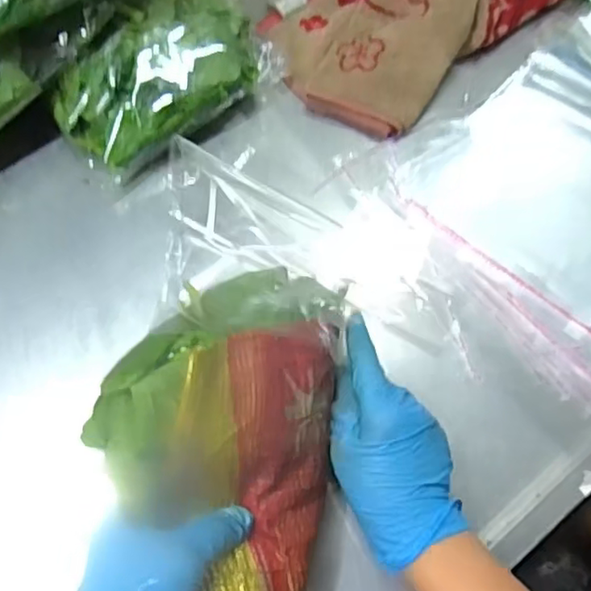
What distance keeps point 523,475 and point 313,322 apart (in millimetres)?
191

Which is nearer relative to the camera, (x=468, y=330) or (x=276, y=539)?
(x=276, y=539)

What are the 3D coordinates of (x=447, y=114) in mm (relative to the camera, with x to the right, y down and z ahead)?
(139, -165, 584)

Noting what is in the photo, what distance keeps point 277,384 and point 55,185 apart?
329 millimetres

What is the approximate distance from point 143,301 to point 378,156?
0.246 metres

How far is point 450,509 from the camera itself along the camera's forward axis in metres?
0.377

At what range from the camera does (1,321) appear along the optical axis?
20.23 inches

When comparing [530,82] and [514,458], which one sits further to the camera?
[530,82]

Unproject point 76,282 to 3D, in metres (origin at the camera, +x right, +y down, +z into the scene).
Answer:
(-0.188, -0.011, 0.529)

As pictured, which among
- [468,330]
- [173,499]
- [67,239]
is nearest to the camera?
[173,499]

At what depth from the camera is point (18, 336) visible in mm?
507

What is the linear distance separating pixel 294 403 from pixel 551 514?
196mm

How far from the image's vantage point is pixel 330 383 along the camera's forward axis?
41.5 centimetres

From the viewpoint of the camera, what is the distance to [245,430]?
35.6cm

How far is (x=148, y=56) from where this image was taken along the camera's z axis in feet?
1.814

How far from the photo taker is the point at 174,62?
0.559 m

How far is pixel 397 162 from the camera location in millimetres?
569

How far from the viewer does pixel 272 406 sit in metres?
0.369

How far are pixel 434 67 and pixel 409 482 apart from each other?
381mm

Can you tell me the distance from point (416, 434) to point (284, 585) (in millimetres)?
122

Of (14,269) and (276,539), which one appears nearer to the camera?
(276,539)

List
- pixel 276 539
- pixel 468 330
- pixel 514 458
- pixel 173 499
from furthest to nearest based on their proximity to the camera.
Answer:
pixel 468 330 > pixel 514 458 > pixel 276 539 > pixel 173 499

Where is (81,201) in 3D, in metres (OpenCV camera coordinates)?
(-0.195, -0.084, 0.567)
